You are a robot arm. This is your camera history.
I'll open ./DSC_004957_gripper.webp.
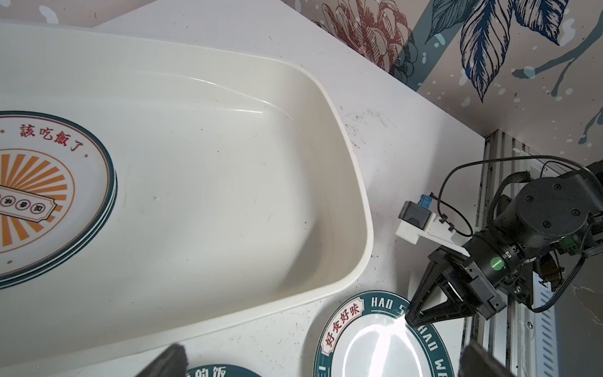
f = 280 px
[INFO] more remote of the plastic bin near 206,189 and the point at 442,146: point at 442,146
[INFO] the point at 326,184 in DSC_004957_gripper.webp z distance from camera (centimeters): 41
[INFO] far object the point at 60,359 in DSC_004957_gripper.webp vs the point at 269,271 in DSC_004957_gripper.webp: point at 269,271 in DSC_004957_gripper.webp
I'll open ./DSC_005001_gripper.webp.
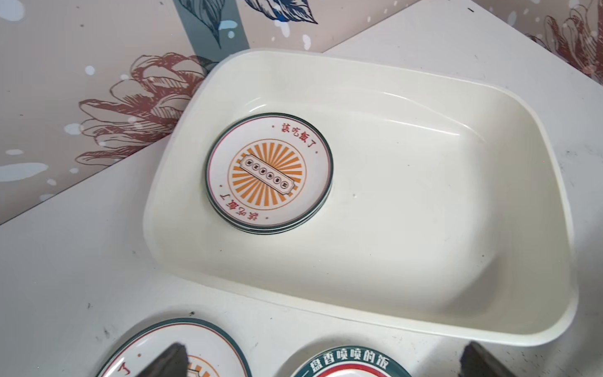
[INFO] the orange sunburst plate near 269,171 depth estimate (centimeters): 42
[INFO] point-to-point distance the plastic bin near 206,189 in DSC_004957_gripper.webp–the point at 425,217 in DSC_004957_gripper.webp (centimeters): 28
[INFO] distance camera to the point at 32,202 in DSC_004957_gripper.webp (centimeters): 31
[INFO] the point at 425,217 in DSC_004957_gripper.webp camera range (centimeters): 34
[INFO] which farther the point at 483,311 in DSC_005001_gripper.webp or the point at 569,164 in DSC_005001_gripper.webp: point at 569,164 in DSC_005001_gripper.webp
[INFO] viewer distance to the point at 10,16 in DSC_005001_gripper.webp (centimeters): 31
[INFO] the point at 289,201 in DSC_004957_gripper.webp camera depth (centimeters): 41
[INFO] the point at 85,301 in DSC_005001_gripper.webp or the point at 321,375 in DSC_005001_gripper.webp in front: point at 321,375 in DSC_005001_gripper.webp
